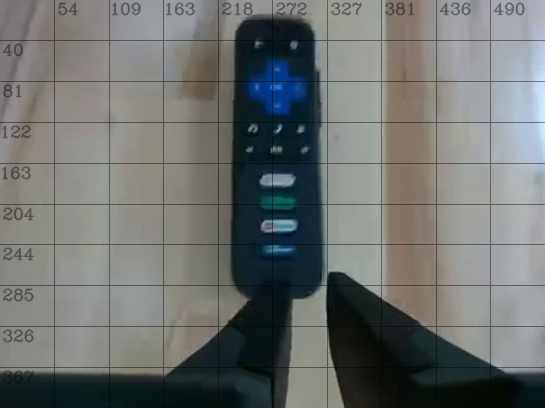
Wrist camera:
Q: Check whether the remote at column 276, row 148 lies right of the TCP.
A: no
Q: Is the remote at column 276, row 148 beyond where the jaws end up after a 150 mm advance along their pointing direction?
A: no
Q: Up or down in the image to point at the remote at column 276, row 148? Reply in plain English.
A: Going by the hand-eye camera, the hand must shift toward the remote at column 276, row 148 up.
